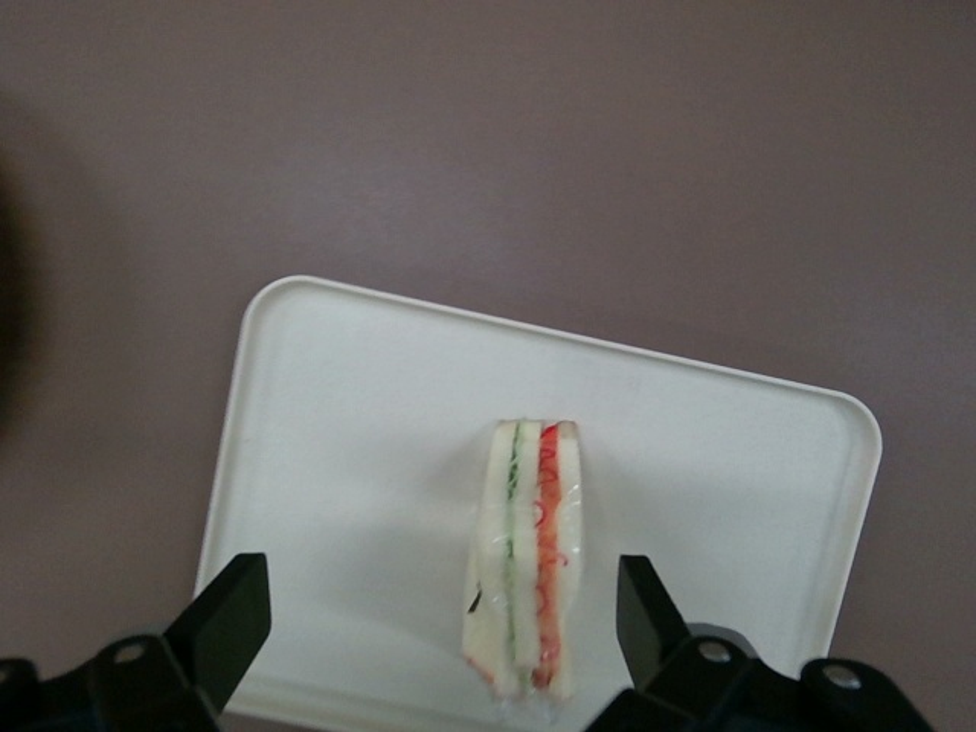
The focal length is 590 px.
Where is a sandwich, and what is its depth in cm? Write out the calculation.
Position in the image: (531, 589)
Opposite edges: (514, 699), (534, 421)
Span in the image = √((534 - 514)² + (699 - 421)²) = 279 px
True span ≈ 14.5 cm
Depth = focal length × true span / span in the image = 590 × 14.5 / 279 = 30.7 cm
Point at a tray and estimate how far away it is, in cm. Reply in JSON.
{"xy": [351, 441], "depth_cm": 35.5}
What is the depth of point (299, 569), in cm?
36.0
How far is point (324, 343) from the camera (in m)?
0.350
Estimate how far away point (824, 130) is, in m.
0.340
